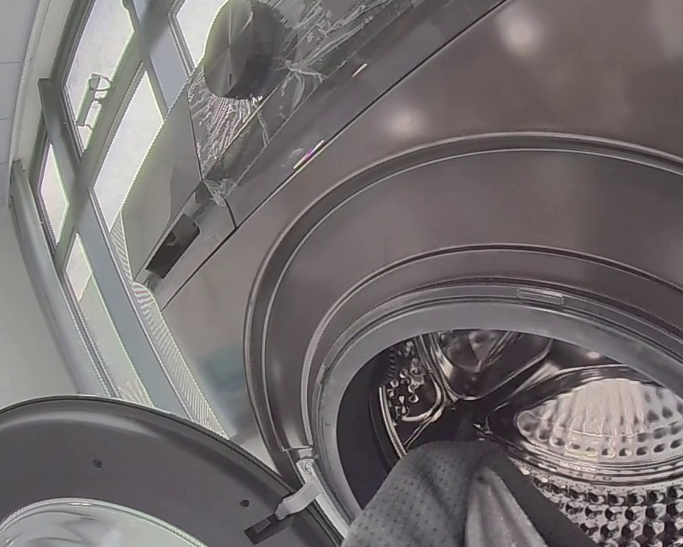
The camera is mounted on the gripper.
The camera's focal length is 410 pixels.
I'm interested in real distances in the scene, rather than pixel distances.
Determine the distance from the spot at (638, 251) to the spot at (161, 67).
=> 1.79 metres
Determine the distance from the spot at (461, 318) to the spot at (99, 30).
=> 2.64 metres
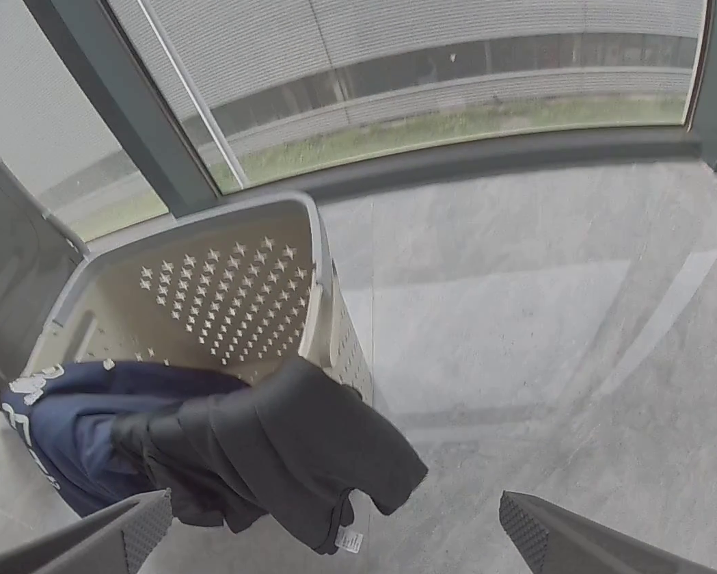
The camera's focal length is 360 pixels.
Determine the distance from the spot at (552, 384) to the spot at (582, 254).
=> 0.30 metres
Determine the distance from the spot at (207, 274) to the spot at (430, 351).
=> 0.39 metres
